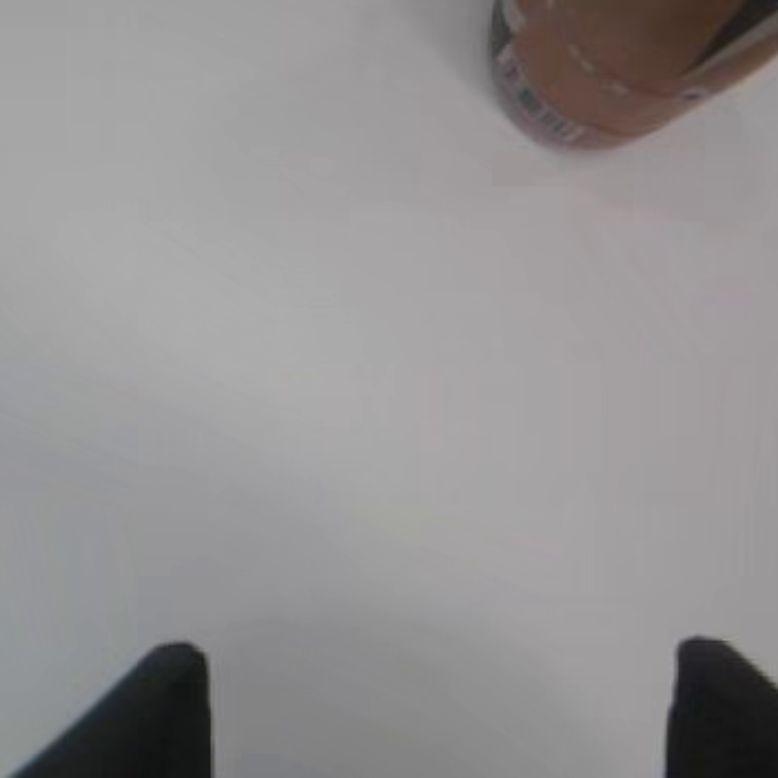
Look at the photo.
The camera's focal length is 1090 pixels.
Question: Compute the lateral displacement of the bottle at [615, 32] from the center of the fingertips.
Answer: 3.7 cm to the right

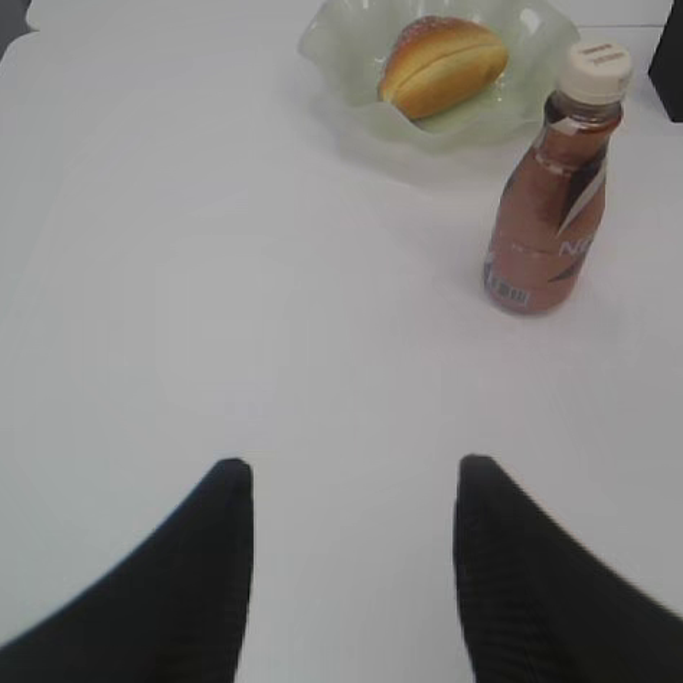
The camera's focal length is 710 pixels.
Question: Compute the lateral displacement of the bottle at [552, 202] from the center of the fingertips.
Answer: 10.6 cm to the right

